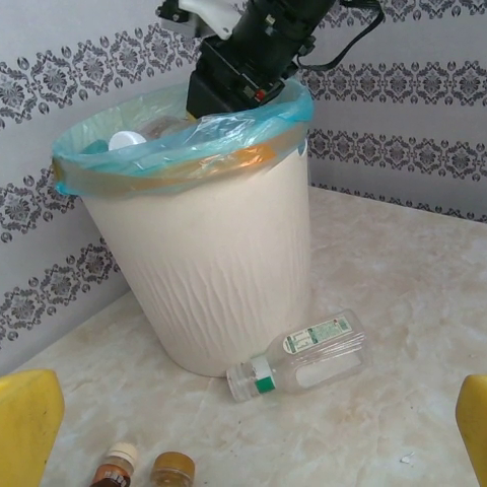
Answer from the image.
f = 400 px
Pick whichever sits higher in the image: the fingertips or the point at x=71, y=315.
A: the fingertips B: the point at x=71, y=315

B

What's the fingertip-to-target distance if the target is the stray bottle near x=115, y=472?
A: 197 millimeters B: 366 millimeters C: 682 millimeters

B

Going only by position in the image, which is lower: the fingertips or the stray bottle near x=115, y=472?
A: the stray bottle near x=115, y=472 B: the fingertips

A

